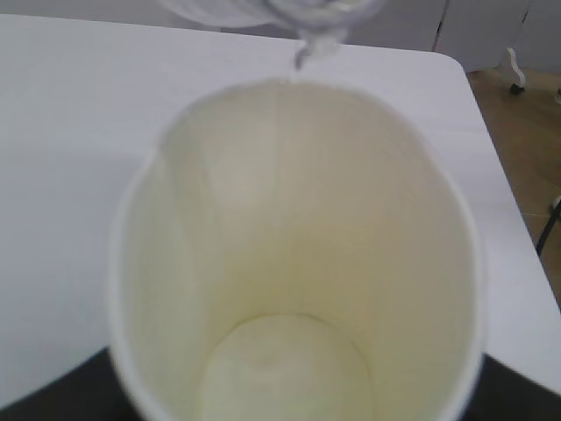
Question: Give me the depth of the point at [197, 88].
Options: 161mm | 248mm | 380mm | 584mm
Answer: 380mm

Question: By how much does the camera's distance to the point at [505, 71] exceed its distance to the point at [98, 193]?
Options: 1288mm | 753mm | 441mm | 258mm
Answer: 1288mm

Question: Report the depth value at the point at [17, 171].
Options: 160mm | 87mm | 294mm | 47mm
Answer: 294mm

